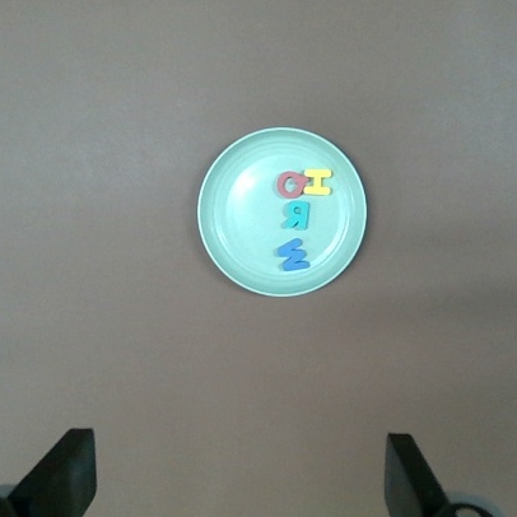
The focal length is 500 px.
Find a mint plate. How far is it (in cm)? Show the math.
Position in the image: (229, 234)
Edge pixels: (198, 212), (367, 212)
Size in pixels = 367 − 198 = 169 px
Actual size ≈ 20.1 cm
Depth = focal length × actual size / size in pixels = 500 × 20.1 / 169 = 59.5 cm
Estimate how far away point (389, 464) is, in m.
0.148
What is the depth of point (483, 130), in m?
0.587
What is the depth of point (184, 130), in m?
0.593
